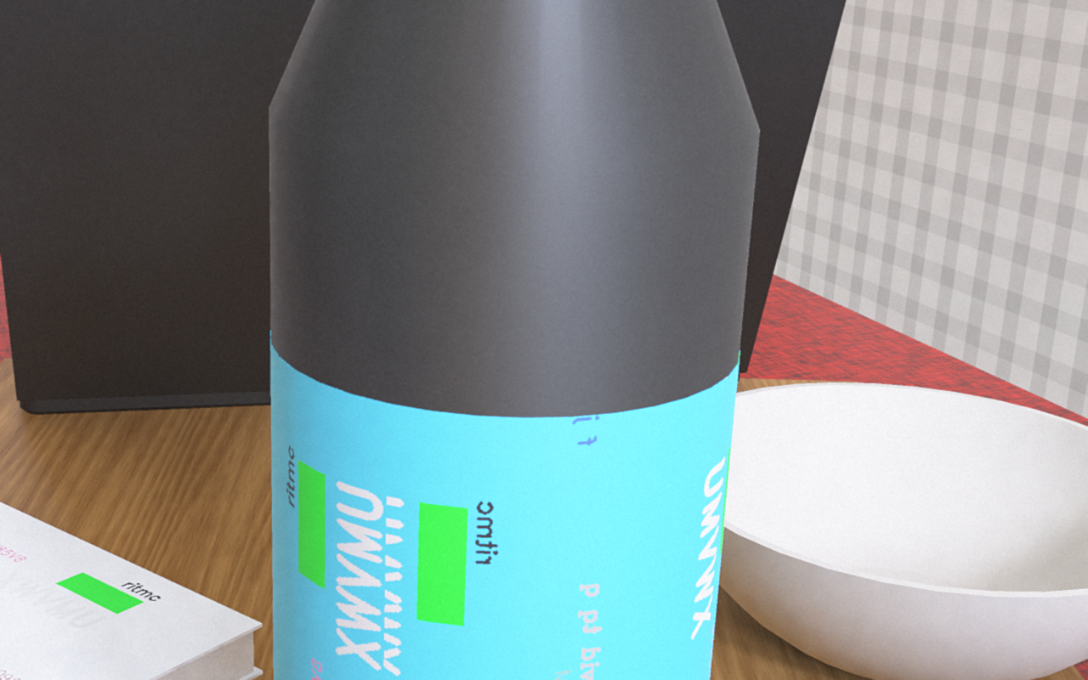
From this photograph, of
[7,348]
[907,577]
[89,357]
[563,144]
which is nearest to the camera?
[563,144]

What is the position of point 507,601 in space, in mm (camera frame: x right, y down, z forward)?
(-5, 38, 214)

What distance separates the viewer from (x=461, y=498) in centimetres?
21.0

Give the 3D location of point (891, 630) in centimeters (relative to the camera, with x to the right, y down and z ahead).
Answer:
(9.1, 7.6, 38.8)

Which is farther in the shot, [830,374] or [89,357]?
[830,374]

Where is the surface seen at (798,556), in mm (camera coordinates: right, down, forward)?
(67, 57, 390)

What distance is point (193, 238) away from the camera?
1.867ft

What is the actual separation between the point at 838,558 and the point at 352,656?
1.004ft

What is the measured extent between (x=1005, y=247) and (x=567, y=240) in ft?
2.400

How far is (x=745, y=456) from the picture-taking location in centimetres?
50.6

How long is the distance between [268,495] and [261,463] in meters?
0.030

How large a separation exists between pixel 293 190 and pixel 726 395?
72mm

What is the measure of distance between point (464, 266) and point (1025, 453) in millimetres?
357

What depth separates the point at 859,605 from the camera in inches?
15.20

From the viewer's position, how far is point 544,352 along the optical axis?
20.3 centimetres

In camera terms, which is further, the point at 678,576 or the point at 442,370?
the point at 678,576

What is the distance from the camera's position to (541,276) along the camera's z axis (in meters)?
0.200

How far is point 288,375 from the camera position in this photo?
223 millimetres

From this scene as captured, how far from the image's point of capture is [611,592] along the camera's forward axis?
8.61 inches

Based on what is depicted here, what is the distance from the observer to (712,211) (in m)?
0.211

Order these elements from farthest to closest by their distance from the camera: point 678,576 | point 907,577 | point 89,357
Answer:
point 89,357 > point 907,577 > point 678,576

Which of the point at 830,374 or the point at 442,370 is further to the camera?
the point at 830,374

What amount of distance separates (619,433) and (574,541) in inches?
0.68
